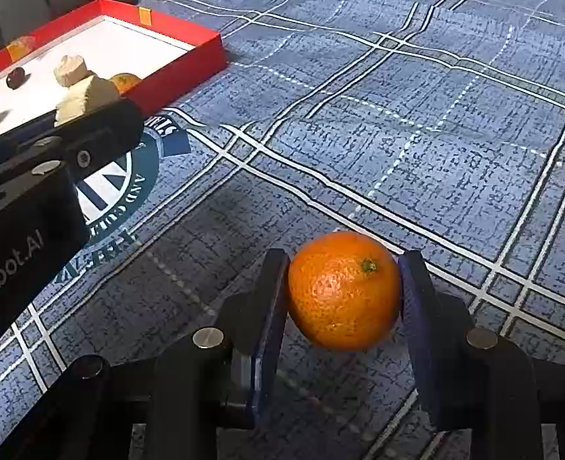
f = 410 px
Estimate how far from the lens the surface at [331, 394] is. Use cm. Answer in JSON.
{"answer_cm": 14}
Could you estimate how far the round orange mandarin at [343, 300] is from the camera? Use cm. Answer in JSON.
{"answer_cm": 10}
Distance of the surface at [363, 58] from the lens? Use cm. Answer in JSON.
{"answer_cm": 28}
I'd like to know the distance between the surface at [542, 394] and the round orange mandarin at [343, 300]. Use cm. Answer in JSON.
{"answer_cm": 5}
